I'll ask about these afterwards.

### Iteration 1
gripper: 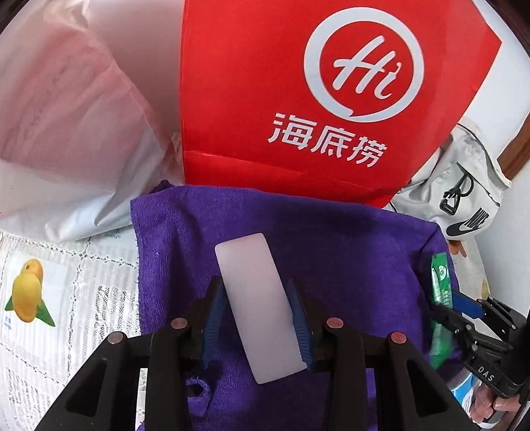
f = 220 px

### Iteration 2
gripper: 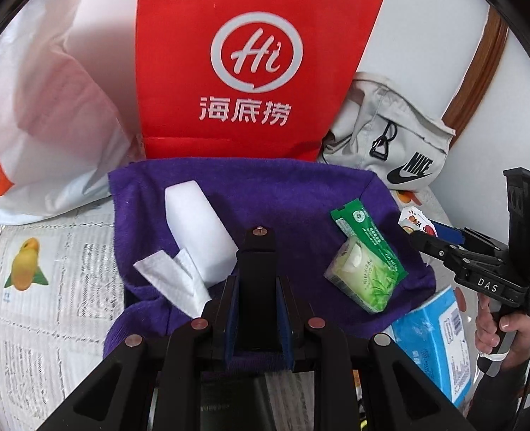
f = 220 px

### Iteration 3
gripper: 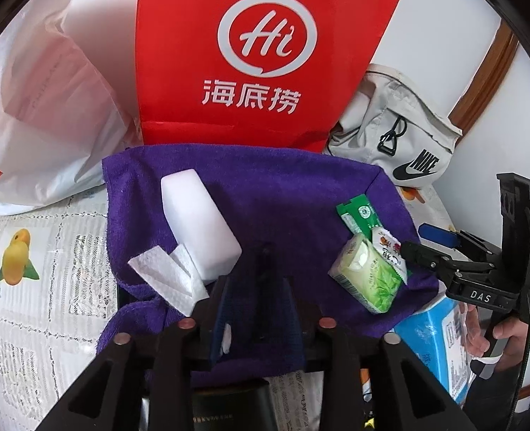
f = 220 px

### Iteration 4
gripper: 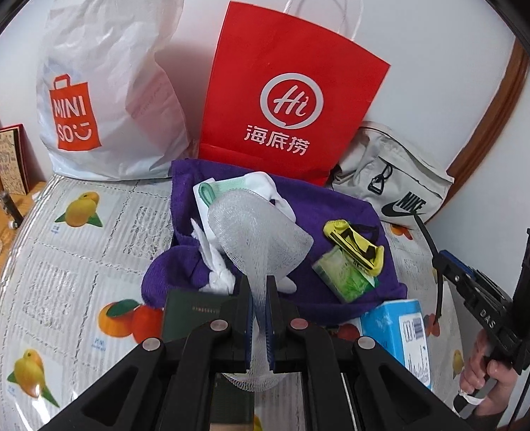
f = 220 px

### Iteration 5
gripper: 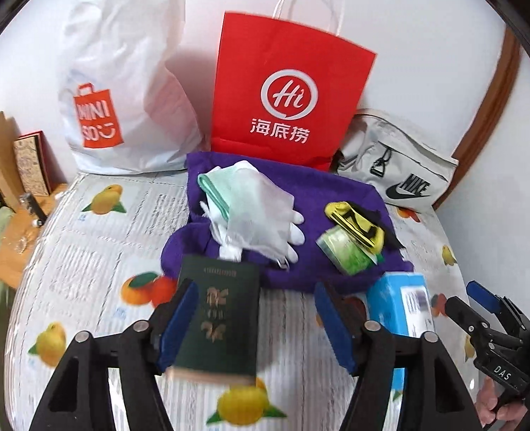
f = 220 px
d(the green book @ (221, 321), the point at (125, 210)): 22.8 centimeters
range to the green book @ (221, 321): 16.6 centimeters
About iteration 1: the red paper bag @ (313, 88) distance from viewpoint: 11.6 centimeters
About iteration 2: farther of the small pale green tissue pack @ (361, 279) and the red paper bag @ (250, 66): the small pale green tissue pack
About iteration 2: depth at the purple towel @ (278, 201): 26.0 centimeters
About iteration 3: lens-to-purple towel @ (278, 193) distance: 24.3 centimeters
